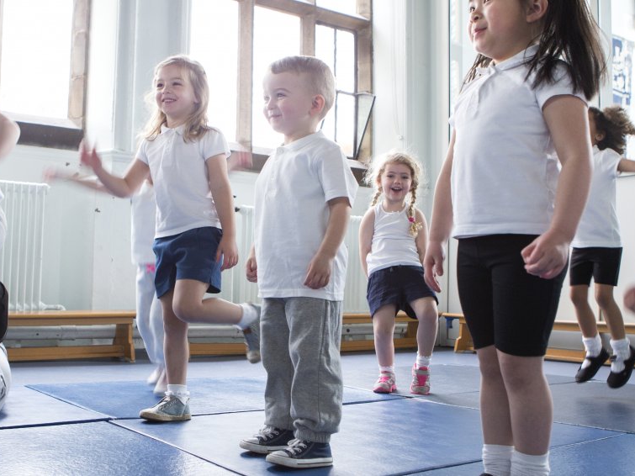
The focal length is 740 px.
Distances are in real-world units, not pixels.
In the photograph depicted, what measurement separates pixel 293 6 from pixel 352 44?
76cm

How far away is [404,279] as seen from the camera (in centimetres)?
336

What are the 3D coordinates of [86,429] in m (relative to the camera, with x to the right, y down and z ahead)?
(-0.65, 0.53, 2.03)

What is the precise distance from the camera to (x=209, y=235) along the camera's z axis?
2.26 m

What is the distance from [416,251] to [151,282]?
1206mm

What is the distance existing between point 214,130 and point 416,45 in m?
4.40

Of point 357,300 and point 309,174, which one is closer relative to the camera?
point 309,174

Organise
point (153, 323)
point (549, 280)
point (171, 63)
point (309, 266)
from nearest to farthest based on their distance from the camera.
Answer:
point (549, 280) < point (309, 266) < point (171, 63) < point (153, 323)

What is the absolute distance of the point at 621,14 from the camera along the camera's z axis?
5.35 metres

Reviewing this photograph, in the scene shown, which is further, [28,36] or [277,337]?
[28,36]

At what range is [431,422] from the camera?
2.38 metres

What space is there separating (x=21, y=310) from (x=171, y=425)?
2406 millimetres

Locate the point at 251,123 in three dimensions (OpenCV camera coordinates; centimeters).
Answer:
(-52, -89, 572)

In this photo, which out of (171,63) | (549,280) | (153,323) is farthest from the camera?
(153,323)

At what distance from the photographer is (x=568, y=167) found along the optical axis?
137cm

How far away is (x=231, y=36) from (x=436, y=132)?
1.92m

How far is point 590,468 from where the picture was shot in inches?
70.8

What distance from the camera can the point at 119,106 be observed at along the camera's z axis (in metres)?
4.70

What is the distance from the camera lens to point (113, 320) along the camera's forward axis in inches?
167

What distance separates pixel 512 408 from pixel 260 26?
4.98 m

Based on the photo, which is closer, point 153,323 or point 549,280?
point 549,280

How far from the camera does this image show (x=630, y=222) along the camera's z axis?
5.03 metres

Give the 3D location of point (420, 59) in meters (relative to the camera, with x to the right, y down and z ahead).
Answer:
(0.87, -1.53, 6.41)
